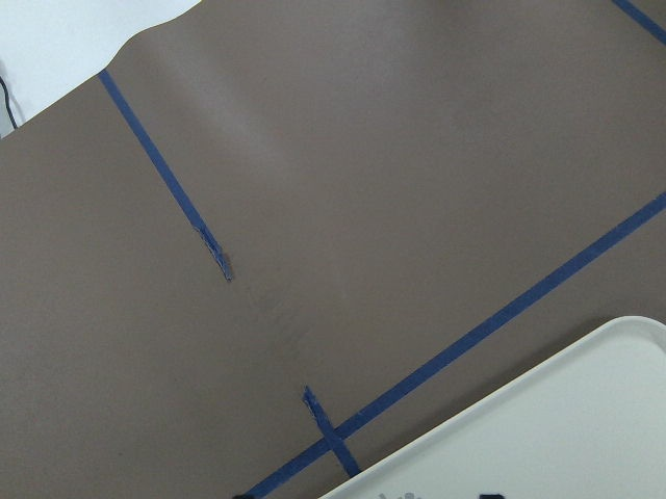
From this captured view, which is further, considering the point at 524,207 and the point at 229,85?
the point at 229,85

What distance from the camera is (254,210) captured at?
16.04 inches

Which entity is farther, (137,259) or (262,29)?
(262,29)

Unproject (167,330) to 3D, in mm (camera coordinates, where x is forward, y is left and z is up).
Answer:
(392, 135, -63)

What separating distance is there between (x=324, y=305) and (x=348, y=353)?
4.2 cm

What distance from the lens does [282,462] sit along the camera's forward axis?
353 mm

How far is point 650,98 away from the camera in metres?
0.380

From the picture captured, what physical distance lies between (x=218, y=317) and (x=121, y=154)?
182 millimetres

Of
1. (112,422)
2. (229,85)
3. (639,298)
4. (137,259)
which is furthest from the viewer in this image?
(229,85)

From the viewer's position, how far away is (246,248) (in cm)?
40.0

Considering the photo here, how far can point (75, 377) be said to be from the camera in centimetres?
39.3

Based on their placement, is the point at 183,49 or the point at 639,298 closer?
the point at 639,298

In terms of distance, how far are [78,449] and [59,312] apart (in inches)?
4.46

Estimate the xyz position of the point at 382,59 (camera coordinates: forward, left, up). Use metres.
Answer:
(0.426, -0.043, 0.170)

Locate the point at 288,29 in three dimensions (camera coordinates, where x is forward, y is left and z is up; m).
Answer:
(0.449, 0.041, 0.207)

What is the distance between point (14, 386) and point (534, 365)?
1.352ft

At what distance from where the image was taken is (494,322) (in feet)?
1.164

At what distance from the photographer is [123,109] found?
453mm

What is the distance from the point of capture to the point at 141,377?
1.263 ft

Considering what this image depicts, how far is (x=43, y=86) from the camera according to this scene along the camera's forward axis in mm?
505

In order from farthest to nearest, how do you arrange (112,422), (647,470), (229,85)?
(229,85) > (112,422) > (647,470)

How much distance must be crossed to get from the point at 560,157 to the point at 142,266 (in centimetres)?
35.2

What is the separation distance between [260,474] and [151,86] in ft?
1.163
